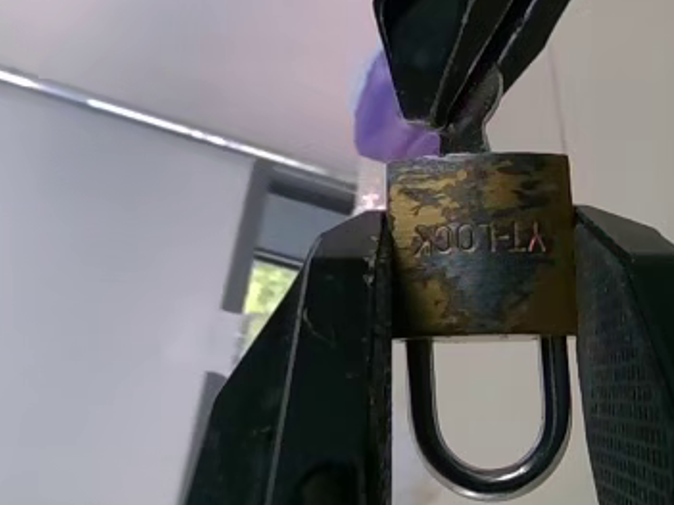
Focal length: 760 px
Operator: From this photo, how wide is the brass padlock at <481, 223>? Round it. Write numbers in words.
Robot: two centimetres
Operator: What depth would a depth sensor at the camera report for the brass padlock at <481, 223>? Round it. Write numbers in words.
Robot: ten centimetres
